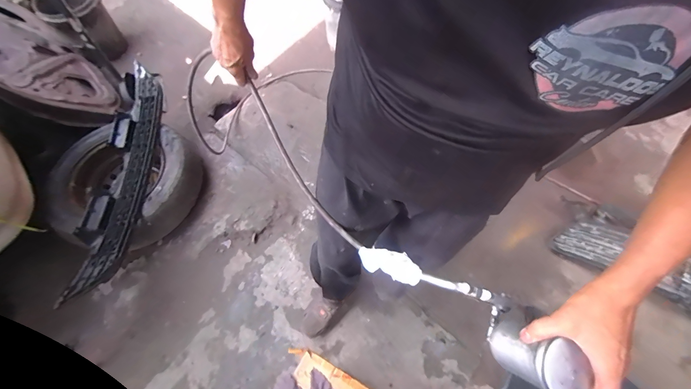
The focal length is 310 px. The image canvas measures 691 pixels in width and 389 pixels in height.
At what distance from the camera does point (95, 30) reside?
1585mm

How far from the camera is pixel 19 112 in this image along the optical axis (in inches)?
45.19

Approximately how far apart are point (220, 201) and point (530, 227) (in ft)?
4.394

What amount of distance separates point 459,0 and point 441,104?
0.092 meters

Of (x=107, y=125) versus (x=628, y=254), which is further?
(x=107, y=125)

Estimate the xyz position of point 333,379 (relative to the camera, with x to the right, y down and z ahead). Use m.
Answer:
(-0.034, 0.545, 0.901)

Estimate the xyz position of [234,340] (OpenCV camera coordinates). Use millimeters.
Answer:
(-413, 547, 1146)

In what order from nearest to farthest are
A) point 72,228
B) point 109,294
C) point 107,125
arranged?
point 72,228, point 109,294, point 107,125

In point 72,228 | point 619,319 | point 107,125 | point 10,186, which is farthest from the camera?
point 107,125

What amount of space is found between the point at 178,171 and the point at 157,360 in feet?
2.308

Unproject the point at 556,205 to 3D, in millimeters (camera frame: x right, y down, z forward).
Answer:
(888, 44, 1287)

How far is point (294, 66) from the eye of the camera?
1702 millimetres

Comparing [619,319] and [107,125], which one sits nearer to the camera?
[619,319]

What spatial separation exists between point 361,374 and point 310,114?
1145 millimetres

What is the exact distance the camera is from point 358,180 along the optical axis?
53.6cm

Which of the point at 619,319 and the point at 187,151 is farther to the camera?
the point at 187,151

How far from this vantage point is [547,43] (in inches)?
7.12

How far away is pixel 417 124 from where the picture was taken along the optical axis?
0.300 metres

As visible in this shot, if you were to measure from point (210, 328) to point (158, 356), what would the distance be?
0.202 m

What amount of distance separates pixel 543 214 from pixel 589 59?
1.323 meters

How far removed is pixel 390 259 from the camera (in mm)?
569

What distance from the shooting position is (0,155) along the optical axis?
3.077ft

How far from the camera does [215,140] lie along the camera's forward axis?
1.511 m
